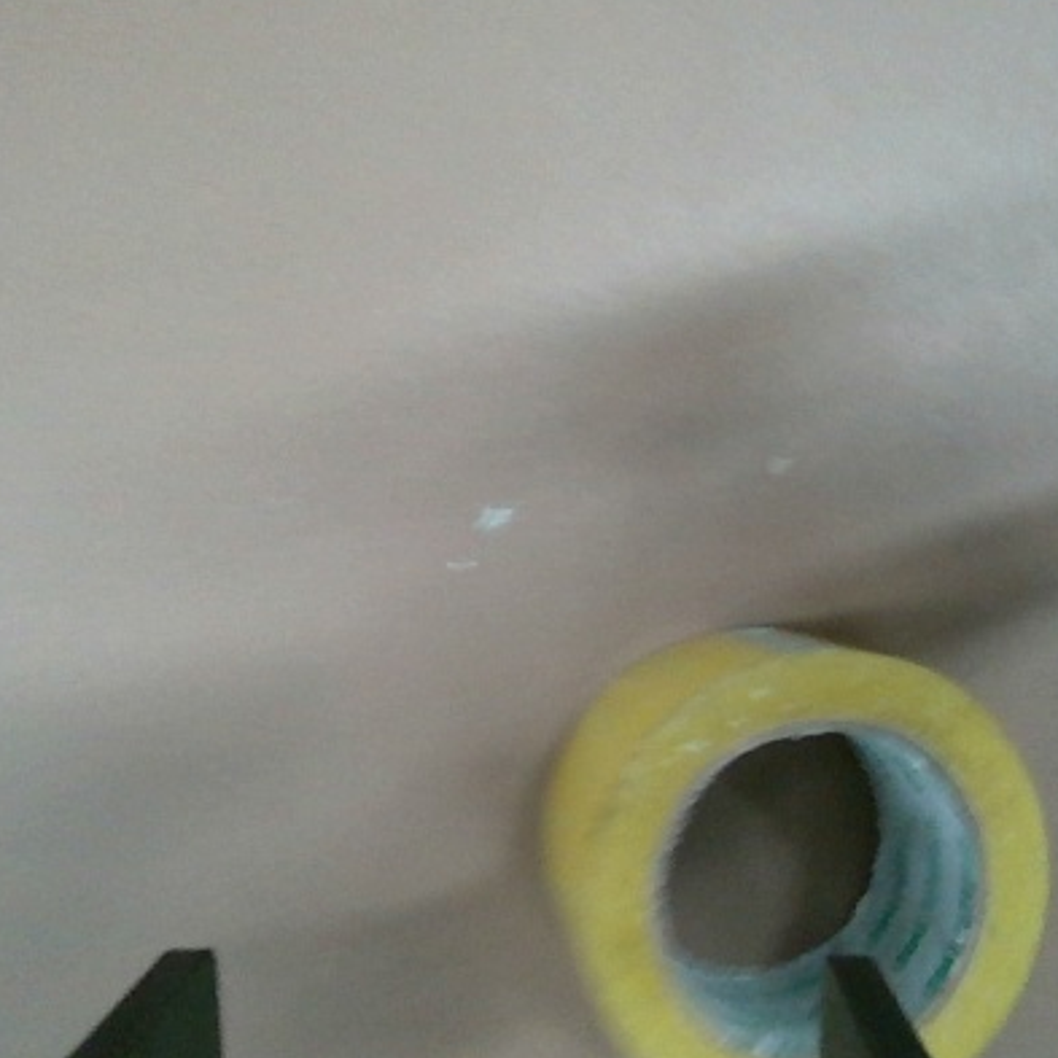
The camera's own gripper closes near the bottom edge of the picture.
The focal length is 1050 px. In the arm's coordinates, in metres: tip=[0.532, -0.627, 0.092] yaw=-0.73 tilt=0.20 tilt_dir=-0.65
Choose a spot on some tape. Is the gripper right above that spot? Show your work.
Tape: pixel (792, 881)
Spot straight below the gripper: (467, 847)
Gap right in the image ≈ 0.086 m
Gap up in the image ≈ -0.017 m
Image right, in the arm's axes = (cos(yaw), sin(yaw)) = (cos(-0.73), sin(-0.73)) = (0.745, -0.667)
Image up, in the arm's axes = (-sin(yaw), cos(yaw)) = (0.667, 0.745)
Move = gap right × image right + gap up × image up = 0.086 × (0.745, -0.667) + (-0.017) × (0.667, 0.745) = (0.053, -0.070) m
Goal = tip + move = (0.532, -0.627) + (0.053, -0.070) = (0.585, -0.697) m
Distance to move = √(0.053² + (-0.070)²) = 0.088 m
Lined up (within 0.02 m)? 0.088 ≥ 0.02, so no
